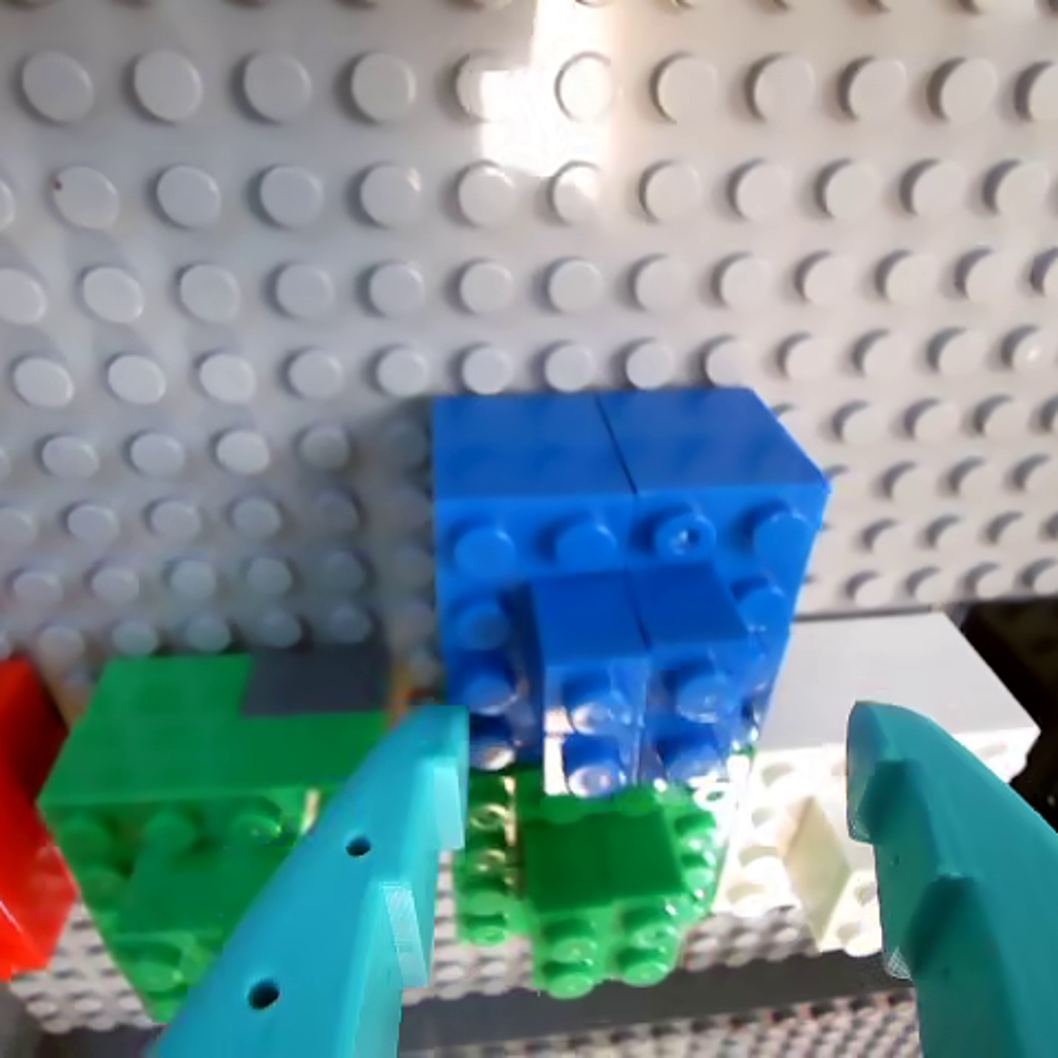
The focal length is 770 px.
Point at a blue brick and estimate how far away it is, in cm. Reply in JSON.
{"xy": [732, 494], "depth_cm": 5.9}
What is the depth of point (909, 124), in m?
0.06
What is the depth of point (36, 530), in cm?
7.4
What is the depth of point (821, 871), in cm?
8.1
